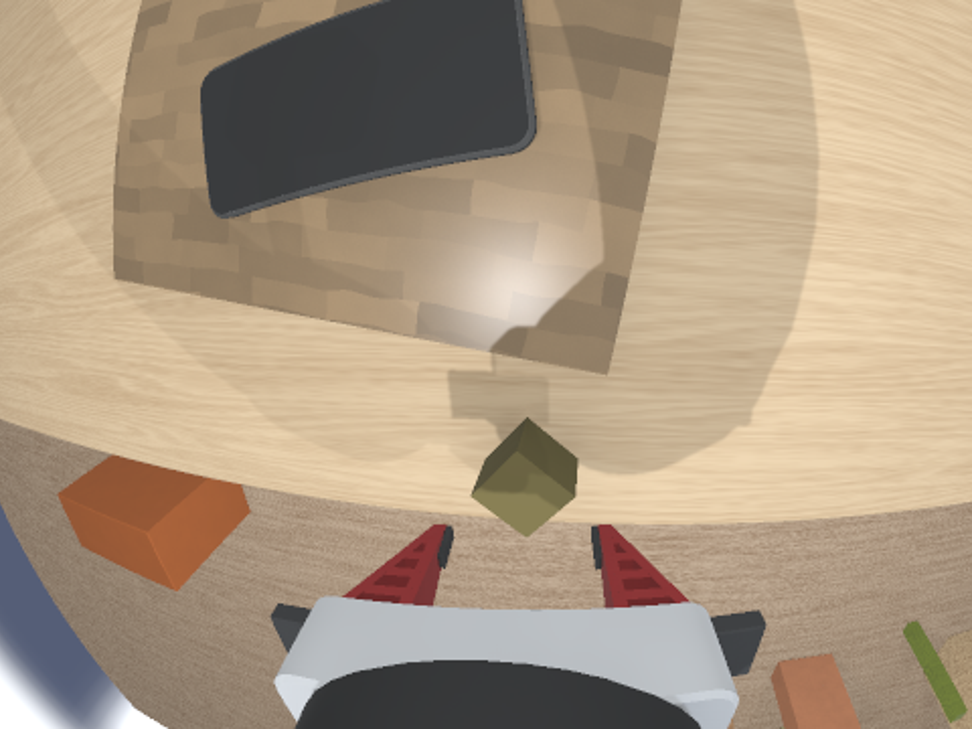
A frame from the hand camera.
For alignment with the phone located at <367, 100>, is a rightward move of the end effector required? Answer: No.
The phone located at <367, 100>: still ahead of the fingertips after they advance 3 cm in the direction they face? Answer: Yes.
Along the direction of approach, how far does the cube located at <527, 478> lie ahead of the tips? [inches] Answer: 1.2
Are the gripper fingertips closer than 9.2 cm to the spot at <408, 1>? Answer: No.
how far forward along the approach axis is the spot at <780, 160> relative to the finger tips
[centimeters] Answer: 4.5
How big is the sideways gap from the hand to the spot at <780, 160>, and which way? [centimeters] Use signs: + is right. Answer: 9.3
